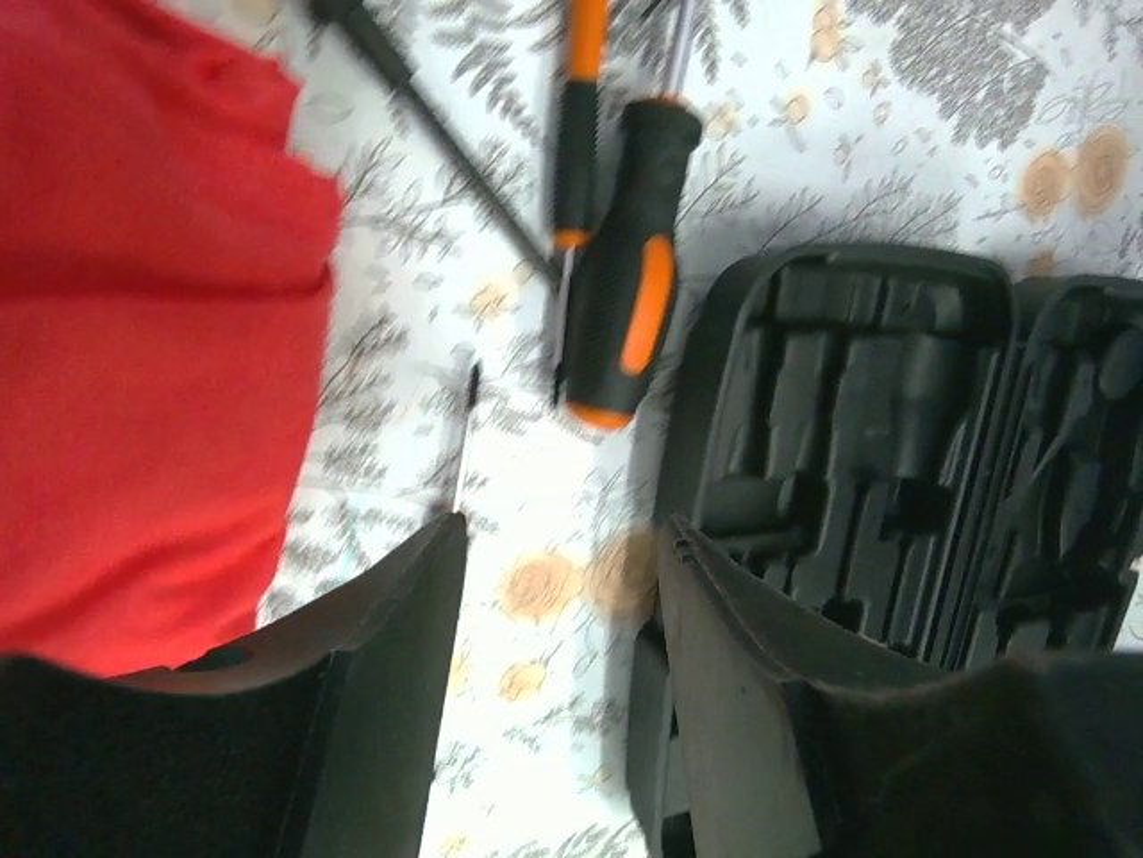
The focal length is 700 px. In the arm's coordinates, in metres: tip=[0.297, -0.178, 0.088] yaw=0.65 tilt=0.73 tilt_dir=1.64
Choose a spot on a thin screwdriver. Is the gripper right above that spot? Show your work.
Thin screwdriver: at (367, 31)
Going straight down, the gripper lands at: (452, 434)
Offset right in the picture: about -0.020 m
Offset up in the picture: about 0.108 m
Picture right, in the arm's axes = (cos(yaw), sin(yaw)) = (cos(0.65), sin(0.65)) = (0.796, 0.605)
Picture up, in the arm's axes = (-sin(yaw), cos(yaw)) = (-0.605, 0.796)
Move = offset right * picture right + offset up * picture up = -0.020 * (0.796, 0.605) + 0.108 * (-0.605, 0.796) = (-0.081, 0.074) m
New position = tip + move = (0.297, -0.178) + (-0.081, 0.074) = (0.216, -0.104) m
Length of the move = sqrt((-0.081)^2 + 0.074^2) = 0.110 m
Lined up (within 0.02 m)? 0.110 >= 0.02, so no
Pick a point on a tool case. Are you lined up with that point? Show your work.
Tool case: at (906, 428)
Going straight down, the gripper lands at: (452, 434)
Offset right in the picture: about 0.186 m
Offset up in the picture: about -0.016 m
Picture right, in the arm's axes = (cos(yaw), sin(yaw)) = (cos(0.65), sin(0.65)) = (0.796, 0.605)
Picture up, in the arm's axes = (-sin(yaw), cos(yaw)) = (-0.605, 0.796)
Move = offset right * picture right + offset up * picture up = 0.186 * (0.796, 0.605) + (-0.016) * (-0.605, 0.796) = (0.158, 0.100) m
New position = tip + move = (0.297, -0.178) + (0.158, 0.100) = (0.455, -0.078) m
Length of the move = sqrt(0.158^2 + 0.100^2) = 0.187 m
Lined up (within 0.02 m)? 0.187 >= 0.02, so no
